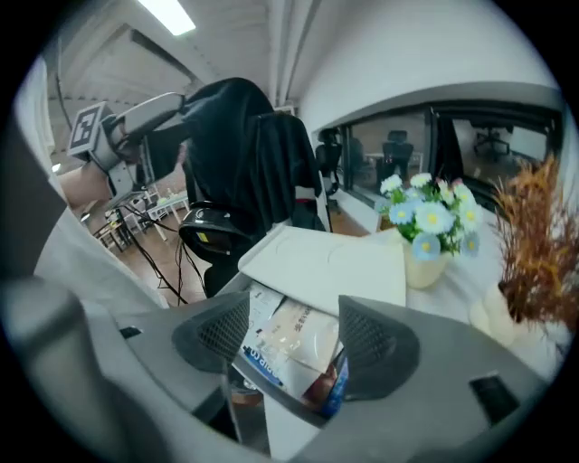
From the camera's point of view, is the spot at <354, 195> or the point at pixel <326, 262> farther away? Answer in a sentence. The spot at <354, 195> is further away.
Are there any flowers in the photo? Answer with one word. Yes
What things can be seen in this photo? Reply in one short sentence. There are gripper jaws, a container of packets with a white lid, potted flowers, a brown dried plant, a chair draped in black cloth, and windows.
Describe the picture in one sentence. A wide-angle view from a gripper shows its two dark jaws in front of an open container of packets with a pale lid, with potted flowers on a white surface to the right and an office-like room behind.
